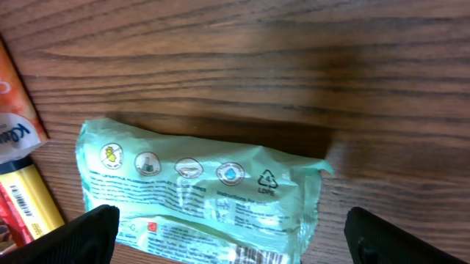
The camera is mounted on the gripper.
If this image were displayed normally, would the orange snack packet seen at (23, 136) show up on the right or left half?

Left.

Suppose the wrist-camera picture is spun 180 degrees. Of the orange snack packet seen at (23, 136) or the teal packet seen at (214, 198), which ends up closer to the image's top?

The teal packet.

Which side of the orange snack packet seen at (23, 136) is the midpoint between the teal packet seen at (214, 198) and the orange snack packet seen at (23, 136), right or left?

Right.

